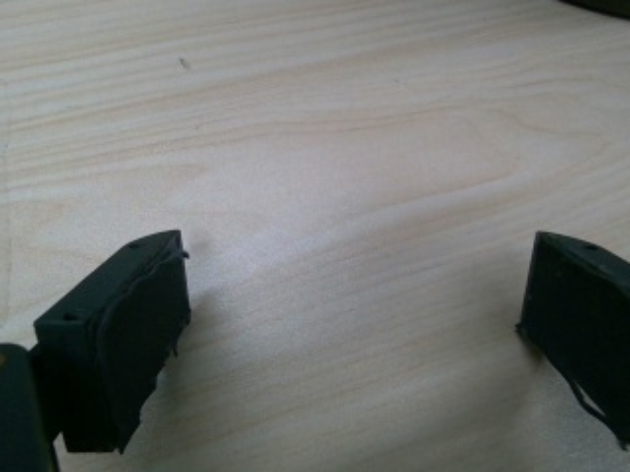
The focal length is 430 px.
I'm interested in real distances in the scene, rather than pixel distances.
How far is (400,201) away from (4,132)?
0.119 m

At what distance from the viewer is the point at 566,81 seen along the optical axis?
137 millimetres

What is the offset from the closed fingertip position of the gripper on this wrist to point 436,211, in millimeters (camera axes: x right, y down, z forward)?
(21, -13, 3)

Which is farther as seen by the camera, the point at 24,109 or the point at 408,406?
the point at 24,109

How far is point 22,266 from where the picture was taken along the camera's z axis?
4.33 inches

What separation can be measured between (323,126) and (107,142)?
0.064 meters

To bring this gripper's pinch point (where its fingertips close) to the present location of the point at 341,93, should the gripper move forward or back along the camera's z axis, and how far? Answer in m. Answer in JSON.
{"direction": "forward", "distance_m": 0.023}

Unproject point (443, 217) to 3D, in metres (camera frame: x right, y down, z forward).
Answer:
(0.035, -0.005, 0.115)

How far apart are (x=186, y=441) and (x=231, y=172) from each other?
69mm

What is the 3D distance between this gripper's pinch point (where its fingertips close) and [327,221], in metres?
0.013

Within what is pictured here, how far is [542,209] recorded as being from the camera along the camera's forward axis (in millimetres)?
115

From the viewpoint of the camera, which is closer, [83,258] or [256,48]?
[83,258]

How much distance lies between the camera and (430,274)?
10.9cm

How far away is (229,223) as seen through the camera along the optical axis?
114mm

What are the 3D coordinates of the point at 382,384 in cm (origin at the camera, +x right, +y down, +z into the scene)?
(1.6, 3.4, 9.8)

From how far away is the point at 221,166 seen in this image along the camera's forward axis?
0.399ft

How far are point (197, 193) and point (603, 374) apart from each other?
3.95 inches

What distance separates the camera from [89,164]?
122 mm

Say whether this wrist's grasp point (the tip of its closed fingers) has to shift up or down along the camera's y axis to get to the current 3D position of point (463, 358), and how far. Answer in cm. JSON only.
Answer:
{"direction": "down", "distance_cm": 2.3}

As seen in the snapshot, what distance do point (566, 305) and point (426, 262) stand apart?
0.036 metres

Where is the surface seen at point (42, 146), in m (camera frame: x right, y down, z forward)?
(-0.080, -0.026, 0.125)

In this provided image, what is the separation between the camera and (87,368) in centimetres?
6.3

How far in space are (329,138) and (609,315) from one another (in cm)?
8.3

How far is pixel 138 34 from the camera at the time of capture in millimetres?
151
